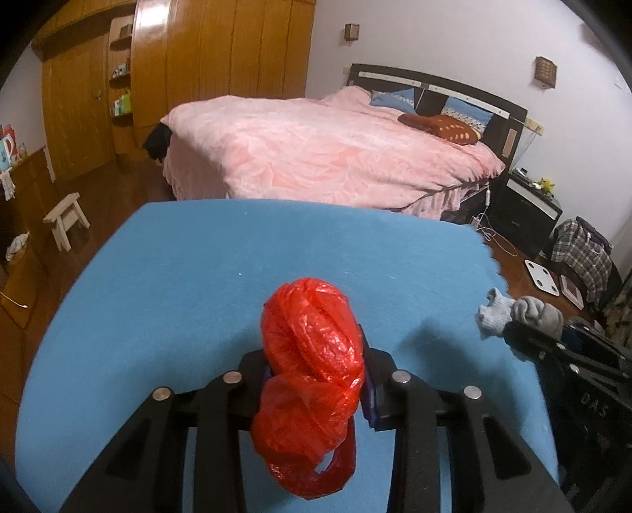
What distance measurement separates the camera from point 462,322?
0.223 metres

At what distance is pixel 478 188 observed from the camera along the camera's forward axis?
1.123 meters

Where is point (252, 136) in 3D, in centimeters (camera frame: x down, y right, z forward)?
(-30.6, -14.7, 48.4)

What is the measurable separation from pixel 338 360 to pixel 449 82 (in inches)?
96.15

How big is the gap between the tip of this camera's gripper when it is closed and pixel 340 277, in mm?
131

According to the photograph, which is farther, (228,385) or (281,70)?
(281,70)

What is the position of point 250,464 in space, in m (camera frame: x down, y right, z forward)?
(0.131, -0.044, 0.118)

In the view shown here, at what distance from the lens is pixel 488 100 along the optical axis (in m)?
1.239

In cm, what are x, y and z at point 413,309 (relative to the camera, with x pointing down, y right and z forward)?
(4.1, 10.0, 23.3)

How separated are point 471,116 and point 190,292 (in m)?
2.130

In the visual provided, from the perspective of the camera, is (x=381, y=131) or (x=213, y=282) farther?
(x=381, y=131)

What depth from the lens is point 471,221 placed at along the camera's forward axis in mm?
1395

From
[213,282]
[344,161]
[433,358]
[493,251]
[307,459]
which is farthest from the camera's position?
[493,251]

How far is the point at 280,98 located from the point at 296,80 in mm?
360

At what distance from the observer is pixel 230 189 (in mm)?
443

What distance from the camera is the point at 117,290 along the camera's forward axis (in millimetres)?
206

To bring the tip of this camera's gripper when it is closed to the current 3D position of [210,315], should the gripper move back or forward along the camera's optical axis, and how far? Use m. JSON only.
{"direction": "forward", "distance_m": 0.074}

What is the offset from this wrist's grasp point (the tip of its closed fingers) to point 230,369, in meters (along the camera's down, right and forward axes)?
(0.044, -0.066, 0.040)

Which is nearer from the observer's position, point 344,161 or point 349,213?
point 349,213

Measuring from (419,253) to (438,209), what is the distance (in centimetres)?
68.2

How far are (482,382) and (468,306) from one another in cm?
9.8

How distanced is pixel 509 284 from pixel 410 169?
0.979 m

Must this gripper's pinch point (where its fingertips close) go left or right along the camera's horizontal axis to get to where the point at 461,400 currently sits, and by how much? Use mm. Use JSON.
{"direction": "right", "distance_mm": 47}

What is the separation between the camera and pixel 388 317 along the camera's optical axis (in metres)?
0.223

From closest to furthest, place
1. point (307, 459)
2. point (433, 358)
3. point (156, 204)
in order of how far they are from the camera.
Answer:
point (307, 459), point (433, 358), point (156, 204)

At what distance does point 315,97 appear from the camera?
106.89 inches

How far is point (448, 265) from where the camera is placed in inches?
11.52
